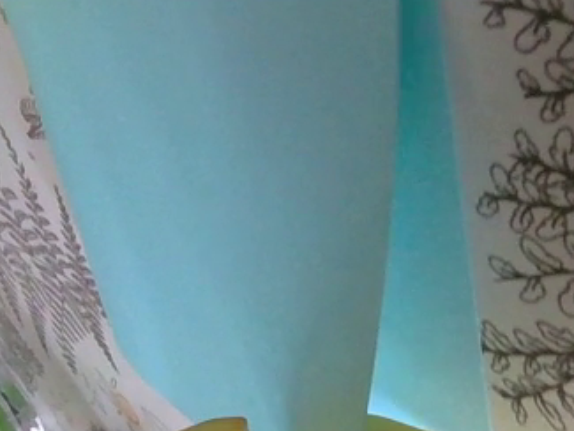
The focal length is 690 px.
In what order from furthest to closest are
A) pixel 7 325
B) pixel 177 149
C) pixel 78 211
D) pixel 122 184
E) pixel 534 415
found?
1. pixel 7 325
2. pixel 78 211
3. pixel 122 184
4. pixel 177 149
5. pixel 534 415

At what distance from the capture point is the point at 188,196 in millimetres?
114

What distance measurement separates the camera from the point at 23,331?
26.2 cm

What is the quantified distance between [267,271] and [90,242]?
0.223ft

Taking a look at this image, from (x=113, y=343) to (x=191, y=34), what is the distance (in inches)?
4.60

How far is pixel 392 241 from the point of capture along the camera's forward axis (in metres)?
0.085

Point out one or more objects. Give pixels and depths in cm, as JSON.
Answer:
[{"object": "paper sheet", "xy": [212, 115], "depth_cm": 9.8}]

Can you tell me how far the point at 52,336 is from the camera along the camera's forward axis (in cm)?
23.3

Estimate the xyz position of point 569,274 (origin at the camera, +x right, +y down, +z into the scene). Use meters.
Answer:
(0.028, 0.006, 0.068)

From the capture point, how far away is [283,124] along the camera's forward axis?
8.7 centimetres

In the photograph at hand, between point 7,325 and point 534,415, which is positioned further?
point 7,325

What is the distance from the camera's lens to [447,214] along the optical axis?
0.076 m

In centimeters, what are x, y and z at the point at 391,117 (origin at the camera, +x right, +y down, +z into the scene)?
(1.1, -1.1, 7.4)

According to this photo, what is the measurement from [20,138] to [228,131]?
0.090m

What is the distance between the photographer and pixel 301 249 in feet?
0.317

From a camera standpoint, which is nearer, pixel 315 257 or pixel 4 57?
pixel 315 257

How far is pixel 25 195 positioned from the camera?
7.18 inches
